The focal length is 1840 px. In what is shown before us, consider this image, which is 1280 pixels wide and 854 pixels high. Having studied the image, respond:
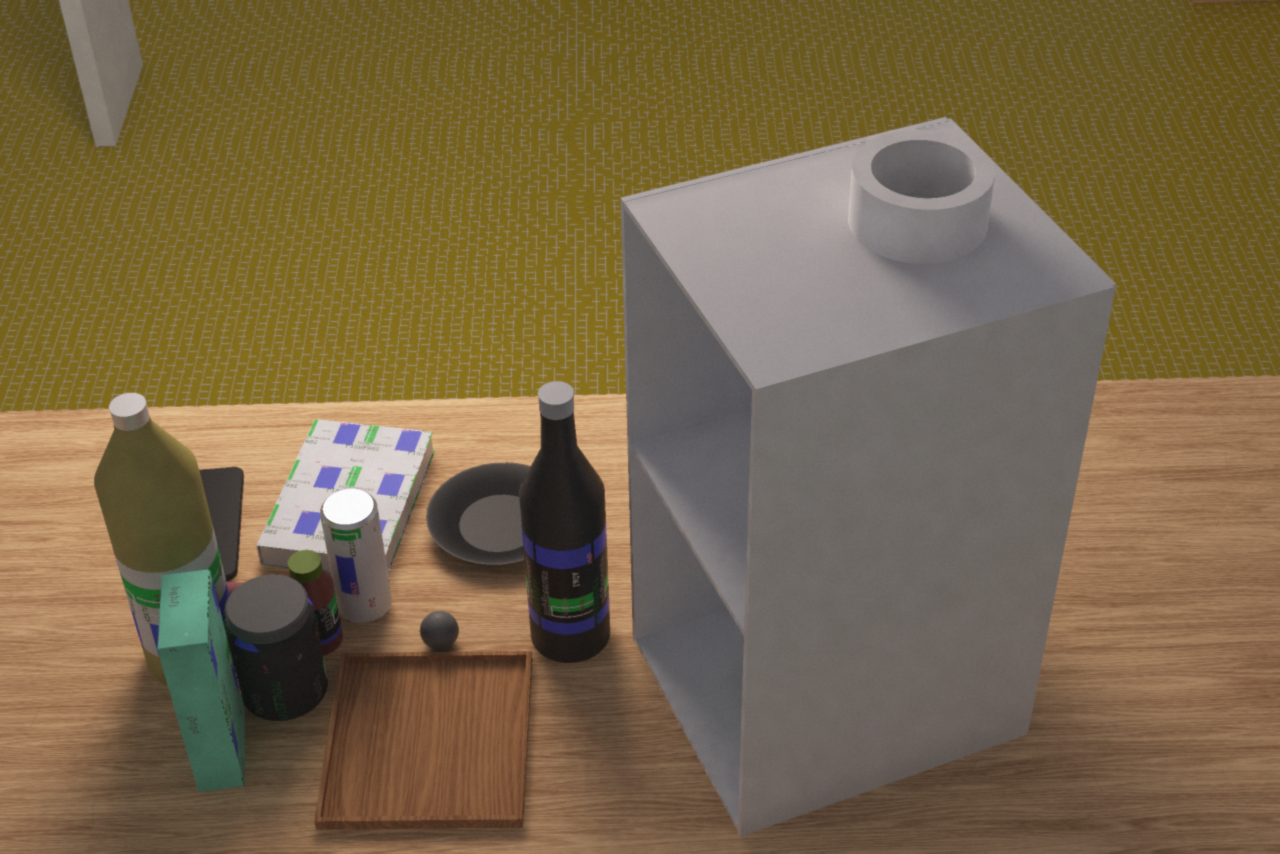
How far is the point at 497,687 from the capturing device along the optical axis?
1.698 metres

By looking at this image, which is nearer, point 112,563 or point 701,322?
point 701,322

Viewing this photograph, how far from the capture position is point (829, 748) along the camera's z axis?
5.061 feet

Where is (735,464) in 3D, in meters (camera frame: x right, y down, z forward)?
(0.080, 0.032, 1.548)

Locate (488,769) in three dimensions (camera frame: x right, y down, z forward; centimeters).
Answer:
(-13.4, 30.3, 162.8)

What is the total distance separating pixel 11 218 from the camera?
3.556 m

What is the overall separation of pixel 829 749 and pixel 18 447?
95.1 cm

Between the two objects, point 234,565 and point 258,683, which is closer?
point 258,683

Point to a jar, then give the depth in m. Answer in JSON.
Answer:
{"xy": [275, 647], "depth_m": 1.607}

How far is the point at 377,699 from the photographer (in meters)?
1.689

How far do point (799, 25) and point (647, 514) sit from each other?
8.625 feet

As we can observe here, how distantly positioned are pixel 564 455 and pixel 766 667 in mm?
270

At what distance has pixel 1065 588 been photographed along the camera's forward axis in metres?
1.783

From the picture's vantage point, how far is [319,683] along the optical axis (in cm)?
167.3

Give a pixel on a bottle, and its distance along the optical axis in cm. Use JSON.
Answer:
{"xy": [564, 538], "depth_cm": 161.2}

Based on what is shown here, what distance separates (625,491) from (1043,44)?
2436 millimetres

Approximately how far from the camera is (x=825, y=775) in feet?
5.138

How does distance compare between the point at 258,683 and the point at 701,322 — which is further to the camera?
the point at 258,683

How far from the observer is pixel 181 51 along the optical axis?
4.015 metres
